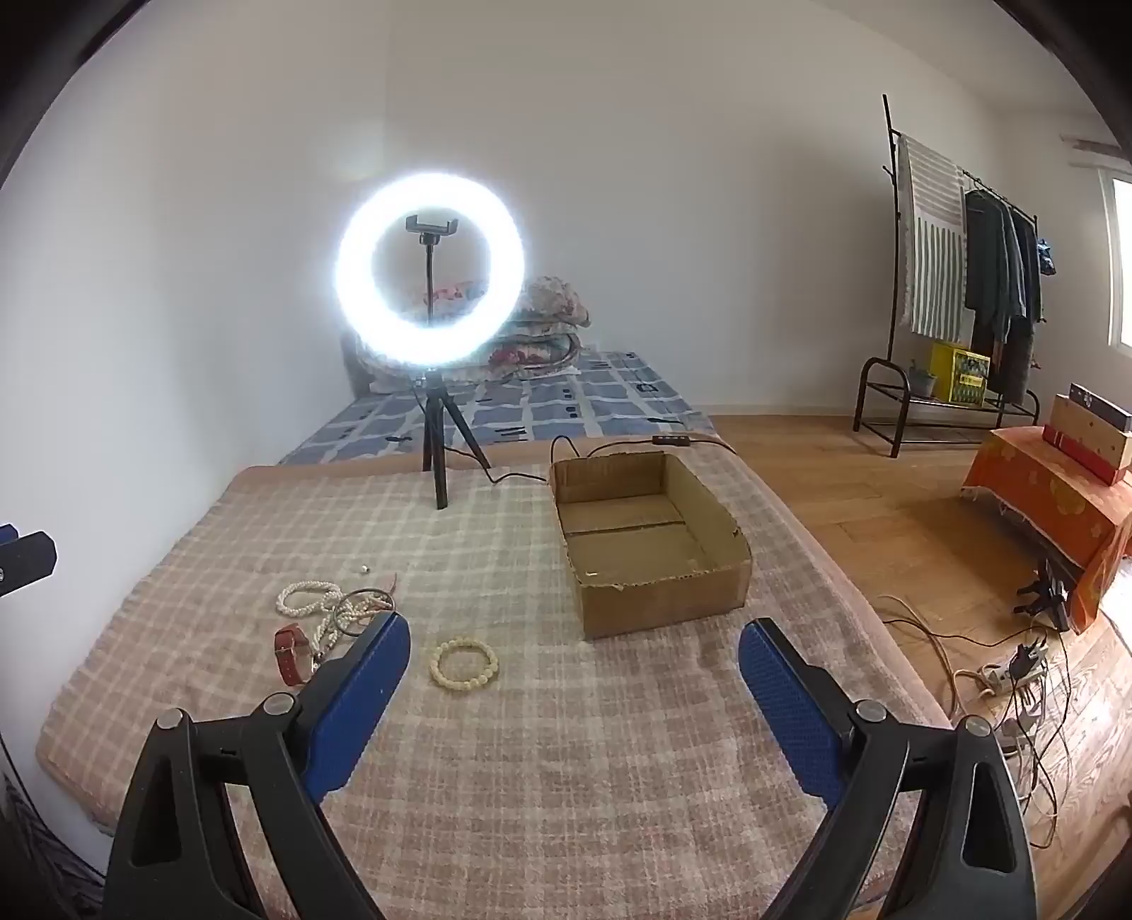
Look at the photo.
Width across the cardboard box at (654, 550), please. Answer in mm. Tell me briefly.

The cardboard box at (654, 550) is roughly 188 mm across.

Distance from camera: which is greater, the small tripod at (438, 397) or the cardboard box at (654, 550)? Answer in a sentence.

Of the small tripod at (438, 397) and the cardboard box at (654, 550), the one farther from the camera is the small tripod.

